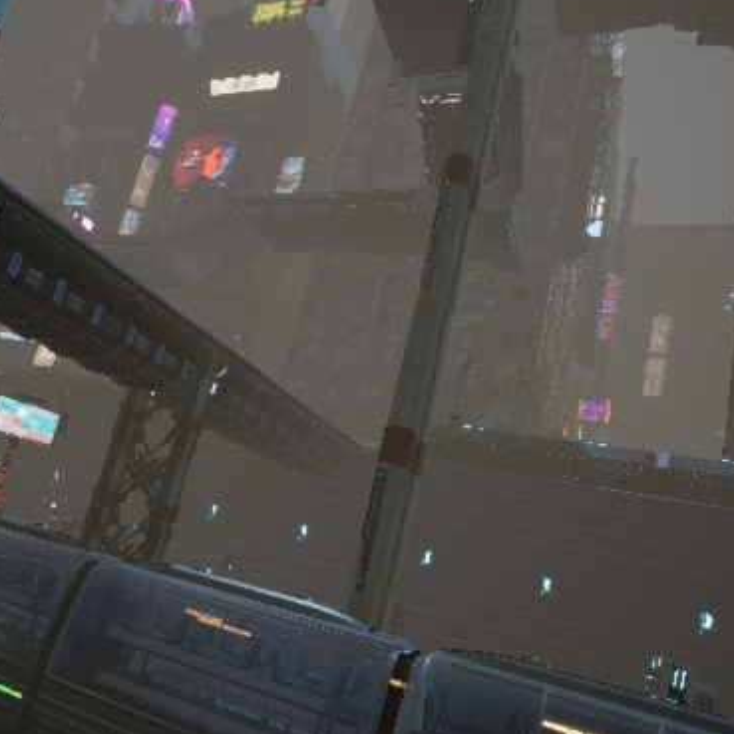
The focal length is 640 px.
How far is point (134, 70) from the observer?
69.1m

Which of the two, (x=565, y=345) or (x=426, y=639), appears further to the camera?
(x=565, y=345)

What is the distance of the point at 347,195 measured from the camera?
39.2 m

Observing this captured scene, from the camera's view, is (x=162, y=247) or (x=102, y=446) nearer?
(x=102, y=446)

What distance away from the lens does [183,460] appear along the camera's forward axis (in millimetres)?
20775

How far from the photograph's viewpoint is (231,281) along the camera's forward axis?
53833 mm

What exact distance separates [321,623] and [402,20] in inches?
1091

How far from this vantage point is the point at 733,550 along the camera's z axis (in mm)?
25568

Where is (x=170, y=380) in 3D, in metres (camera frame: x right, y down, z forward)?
(-6.36, 0.49, 20.23)

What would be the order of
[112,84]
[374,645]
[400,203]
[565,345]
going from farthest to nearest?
[112,84] > [565,345] > [400,203] > [374,645]

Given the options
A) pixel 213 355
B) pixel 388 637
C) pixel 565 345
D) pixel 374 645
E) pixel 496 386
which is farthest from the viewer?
pixel 565 345

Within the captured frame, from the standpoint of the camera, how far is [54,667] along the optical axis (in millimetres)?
13874

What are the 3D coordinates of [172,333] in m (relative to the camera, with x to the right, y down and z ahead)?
(-6.01, -0.99, 19.44)

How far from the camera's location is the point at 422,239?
40285mm

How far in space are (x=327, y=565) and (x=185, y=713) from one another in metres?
18.6

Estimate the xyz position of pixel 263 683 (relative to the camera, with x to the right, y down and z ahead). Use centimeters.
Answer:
(-211, 643, 1228)

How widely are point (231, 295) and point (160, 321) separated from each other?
36.7m

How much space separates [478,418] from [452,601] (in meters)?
16.6

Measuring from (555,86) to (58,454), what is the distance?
44220 mm

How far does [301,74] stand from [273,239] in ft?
83.2

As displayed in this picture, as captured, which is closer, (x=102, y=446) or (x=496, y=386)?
(x=102, y=446)

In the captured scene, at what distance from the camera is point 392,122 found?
5482 centimetres

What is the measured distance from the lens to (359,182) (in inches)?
2040
